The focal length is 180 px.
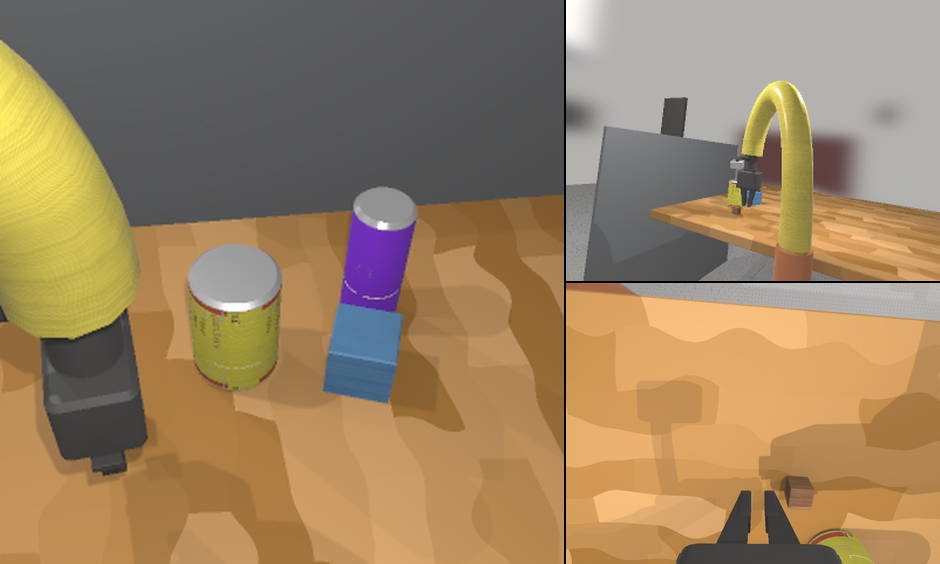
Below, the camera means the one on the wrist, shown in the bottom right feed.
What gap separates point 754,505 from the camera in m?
0.215

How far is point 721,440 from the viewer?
0.632ft

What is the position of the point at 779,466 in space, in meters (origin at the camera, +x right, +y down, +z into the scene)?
(0.030, 0.049, 0.201)

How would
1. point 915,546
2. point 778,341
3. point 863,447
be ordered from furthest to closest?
point 915,546 > point 863,447 > point 778,341

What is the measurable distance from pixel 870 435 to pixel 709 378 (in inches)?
7.11

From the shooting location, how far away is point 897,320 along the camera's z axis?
0.161 metres

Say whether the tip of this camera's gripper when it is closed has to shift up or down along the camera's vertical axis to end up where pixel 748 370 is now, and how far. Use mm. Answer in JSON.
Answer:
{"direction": "up", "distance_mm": 123}

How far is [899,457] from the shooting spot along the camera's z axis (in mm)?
197

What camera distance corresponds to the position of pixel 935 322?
0.161 meters

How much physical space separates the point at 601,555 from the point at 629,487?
12.0 centimetres

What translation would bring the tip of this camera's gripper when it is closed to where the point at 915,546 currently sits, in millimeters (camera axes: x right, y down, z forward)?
(208, 91, 66)

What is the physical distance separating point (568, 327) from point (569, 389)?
0.192 ft

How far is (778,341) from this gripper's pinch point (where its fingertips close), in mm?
148

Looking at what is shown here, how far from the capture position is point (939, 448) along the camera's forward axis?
0.194 m

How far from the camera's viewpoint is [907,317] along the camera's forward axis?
77.2 centimetres

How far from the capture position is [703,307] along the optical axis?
159 mm

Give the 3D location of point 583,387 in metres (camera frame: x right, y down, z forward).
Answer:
(-0.171, -0.036, 0.178)

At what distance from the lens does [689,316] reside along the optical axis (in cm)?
16.1

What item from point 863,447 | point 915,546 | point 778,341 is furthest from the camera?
point 915,546

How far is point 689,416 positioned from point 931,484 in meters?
0.288

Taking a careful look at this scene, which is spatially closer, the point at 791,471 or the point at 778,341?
the point at 778,341

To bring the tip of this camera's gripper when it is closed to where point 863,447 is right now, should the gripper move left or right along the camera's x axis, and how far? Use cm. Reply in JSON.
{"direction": "right", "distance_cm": 11.7}

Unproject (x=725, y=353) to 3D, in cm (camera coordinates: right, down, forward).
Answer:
(-2.6, -6.6, 16.9)

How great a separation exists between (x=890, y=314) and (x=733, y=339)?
0.952m

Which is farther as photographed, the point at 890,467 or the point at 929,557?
the point at 929,557

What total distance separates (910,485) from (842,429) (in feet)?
0.369
